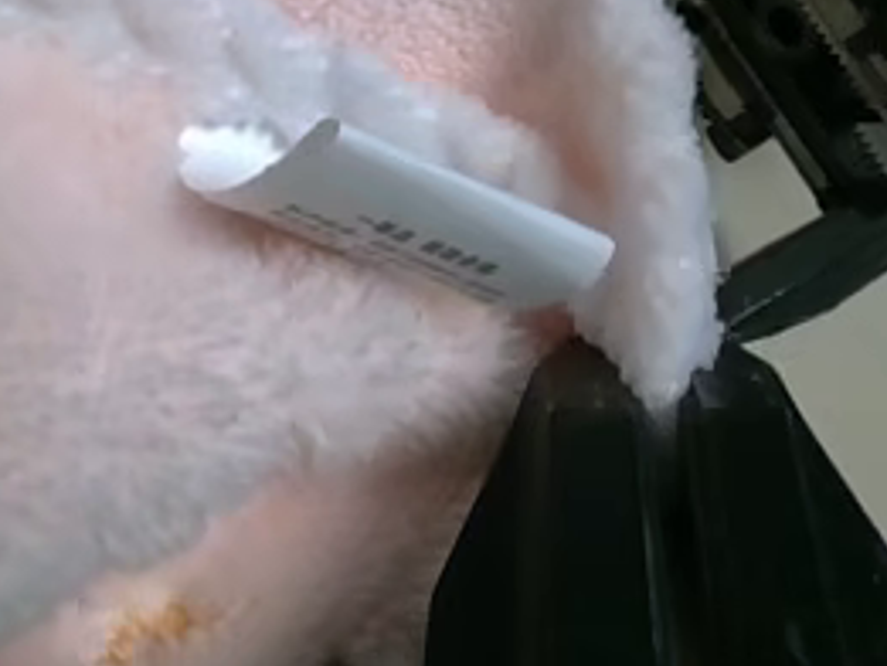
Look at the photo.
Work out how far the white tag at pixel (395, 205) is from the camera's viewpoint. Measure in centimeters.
15.5

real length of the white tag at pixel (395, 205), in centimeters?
5.1

